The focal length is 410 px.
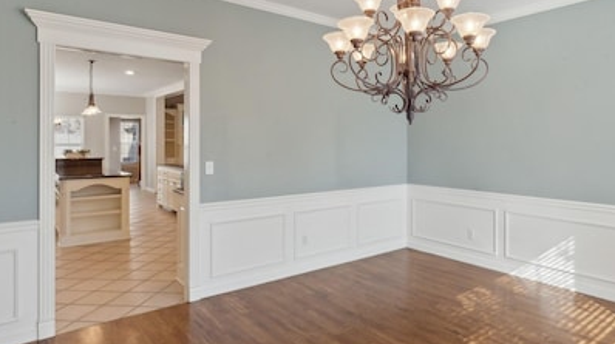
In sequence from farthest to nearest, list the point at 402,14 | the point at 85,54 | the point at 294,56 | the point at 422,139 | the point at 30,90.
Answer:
the point at 85,54, the point at 422,139, the point at 294,56, the point at 30,90, the point at 402,14

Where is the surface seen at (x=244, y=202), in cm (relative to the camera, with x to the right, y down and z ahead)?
(-58, 29, 407)

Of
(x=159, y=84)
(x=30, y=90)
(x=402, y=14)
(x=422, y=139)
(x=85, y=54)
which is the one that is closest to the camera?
(x=402, y=14)

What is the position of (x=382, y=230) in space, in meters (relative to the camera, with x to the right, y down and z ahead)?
(0.97, 0.73, 5.12)

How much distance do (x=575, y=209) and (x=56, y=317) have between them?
459 cm

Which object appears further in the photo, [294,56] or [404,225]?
[404,225]

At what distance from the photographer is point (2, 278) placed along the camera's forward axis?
122 inches

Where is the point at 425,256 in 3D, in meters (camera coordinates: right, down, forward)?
(1.46, 1.02, 4.90)

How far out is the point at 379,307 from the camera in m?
3.52

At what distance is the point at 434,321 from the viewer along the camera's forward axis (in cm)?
320

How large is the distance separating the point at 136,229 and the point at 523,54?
6.21 metres

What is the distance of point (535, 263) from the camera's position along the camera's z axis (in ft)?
13.1

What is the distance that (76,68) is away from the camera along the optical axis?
7.37 m

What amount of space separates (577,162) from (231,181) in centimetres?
329

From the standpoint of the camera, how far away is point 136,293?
13.4ft

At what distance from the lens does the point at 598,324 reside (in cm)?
300

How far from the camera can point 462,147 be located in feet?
15.0

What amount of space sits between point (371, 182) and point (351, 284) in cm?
139

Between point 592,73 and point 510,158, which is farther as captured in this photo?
point 510,158

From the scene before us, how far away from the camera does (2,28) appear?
2.97 metres

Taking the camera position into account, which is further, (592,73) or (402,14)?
(592,73)

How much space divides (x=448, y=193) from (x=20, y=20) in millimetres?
4312

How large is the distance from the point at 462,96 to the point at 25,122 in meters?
4.08
